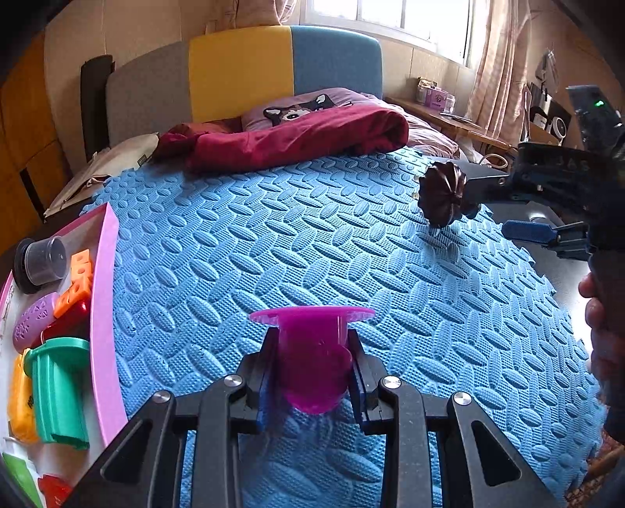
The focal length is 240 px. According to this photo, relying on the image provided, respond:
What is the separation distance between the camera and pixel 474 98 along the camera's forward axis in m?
0.922

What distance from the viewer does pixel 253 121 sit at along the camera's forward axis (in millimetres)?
611

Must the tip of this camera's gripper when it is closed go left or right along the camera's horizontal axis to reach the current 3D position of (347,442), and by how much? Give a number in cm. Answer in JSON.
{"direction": "right", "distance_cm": 1.8}

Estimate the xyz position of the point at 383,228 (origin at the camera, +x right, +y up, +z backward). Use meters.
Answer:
(0.063, 0.038, -0.198)

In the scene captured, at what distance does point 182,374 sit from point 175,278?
0.071m

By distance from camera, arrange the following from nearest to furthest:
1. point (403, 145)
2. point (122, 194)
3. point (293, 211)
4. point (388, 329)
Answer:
1. point (388, 329)
2. point (293, 211)
3. point (122, 194)
4. point (403, 145)

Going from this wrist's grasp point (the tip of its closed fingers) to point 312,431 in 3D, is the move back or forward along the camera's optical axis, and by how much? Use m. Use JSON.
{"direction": "back", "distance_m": 0.034}

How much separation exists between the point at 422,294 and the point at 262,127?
0.640 metres

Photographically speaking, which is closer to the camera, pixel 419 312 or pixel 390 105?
pixel 419 312

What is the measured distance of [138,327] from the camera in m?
0.124

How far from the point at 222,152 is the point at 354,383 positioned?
0.847ft

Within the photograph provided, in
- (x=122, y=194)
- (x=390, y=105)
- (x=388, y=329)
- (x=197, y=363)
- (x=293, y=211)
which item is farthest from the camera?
(x=390, y=105)

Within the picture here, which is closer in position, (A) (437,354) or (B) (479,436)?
(B) (479,436)

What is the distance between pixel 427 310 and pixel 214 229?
17.5 centimetres

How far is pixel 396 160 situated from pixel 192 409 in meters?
0.370

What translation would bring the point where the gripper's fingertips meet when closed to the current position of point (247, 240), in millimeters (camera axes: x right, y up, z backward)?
(-48, 59, -49)

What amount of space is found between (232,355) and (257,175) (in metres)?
0.206

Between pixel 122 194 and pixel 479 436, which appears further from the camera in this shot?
pixel 122 194

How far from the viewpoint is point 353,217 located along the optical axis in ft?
0.673

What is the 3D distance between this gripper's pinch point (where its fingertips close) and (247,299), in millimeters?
45

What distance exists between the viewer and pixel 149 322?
128mm

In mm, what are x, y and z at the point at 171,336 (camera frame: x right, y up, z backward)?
(-84, -38, -123)

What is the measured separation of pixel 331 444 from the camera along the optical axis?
0.092m

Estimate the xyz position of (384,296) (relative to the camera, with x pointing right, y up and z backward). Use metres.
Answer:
(0.048, -0.015, -0.151)

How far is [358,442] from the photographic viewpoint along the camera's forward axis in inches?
3.64

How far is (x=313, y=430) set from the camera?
9.7 centimetres

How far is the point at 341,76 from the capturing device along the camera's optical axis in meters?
0.669
